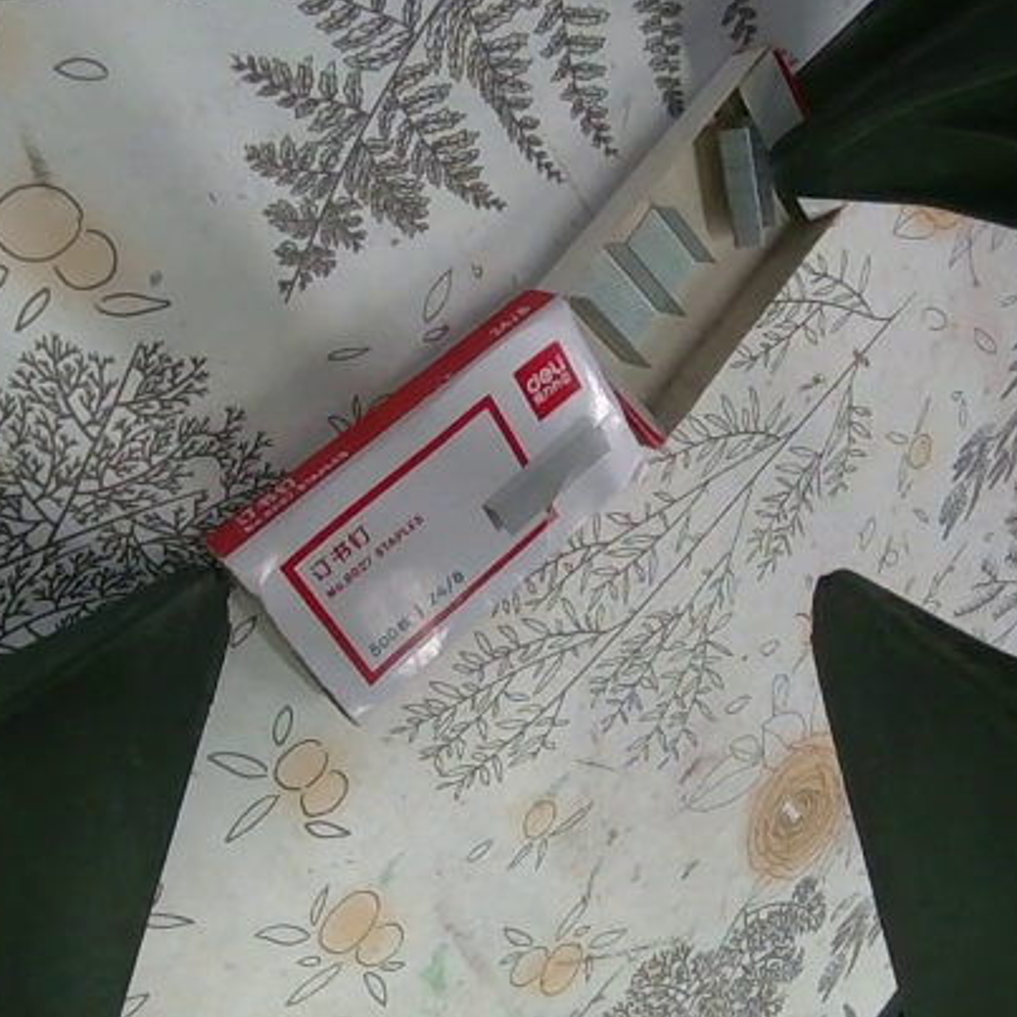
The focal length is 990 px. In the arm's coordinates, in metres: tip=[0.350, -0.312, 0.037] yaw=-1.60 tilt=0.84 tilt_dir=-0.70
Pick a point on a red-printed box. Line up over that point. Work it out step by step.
Red-printed box: at (498, 450)
Spot straight below the gripper: (454, 556)
Error right in the picture ≈ 0.008 m
Error up in the picture ≈ 0.017 m
Picture right, in the arm's axes = (cos(yaw), sin(yaw)) = (cos(-1.60), sin(-1.60)) = (-0.029, -1.000)
Picture up, in the arm's axes = (-sin(yaw), cos(yaw)) = (1.000, -0.029)
Move = error right × picture right + error up × picture up = 0.008 × (-0.029, -1.000) + 0.017 × (1.000, -0.029) = (0.017, -0.008) m
New position = tip + move = (0.350, -0.312) + (0.017, -0.008) = (0.367, -0.320) m
Length of the move = √(0.017² + (-0.008)²) = 0.019 m
Lined up before moving (within 0.02 m)? 0.019 < 0.02, so yes
